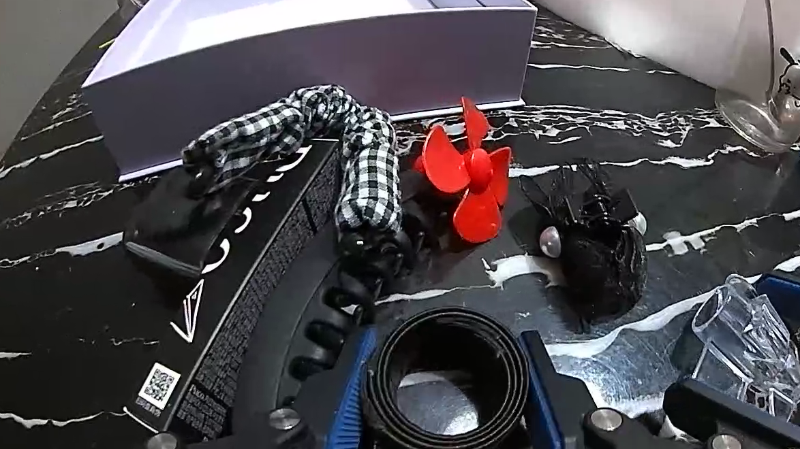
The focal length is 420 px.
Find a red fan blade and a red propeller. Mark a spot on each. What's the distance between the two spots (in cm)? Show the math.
Red fan blade: at (443, 166), depth ≈ 14.1 cm
Red propeller: at (478, 172), depth ≈ 15.2 cm
Gap in the image plane ≈ 1.3 cm
Depth gap = 15.2 - 14.1 = 1.1 cm
Total distance = √(gap in the image plane² + depth gap²) = √(1.3² + 1.1²) = 1.7 cm
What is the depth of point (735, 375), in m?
0.117
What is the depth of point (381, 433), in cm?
9.2
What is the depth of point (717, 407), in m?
0.091
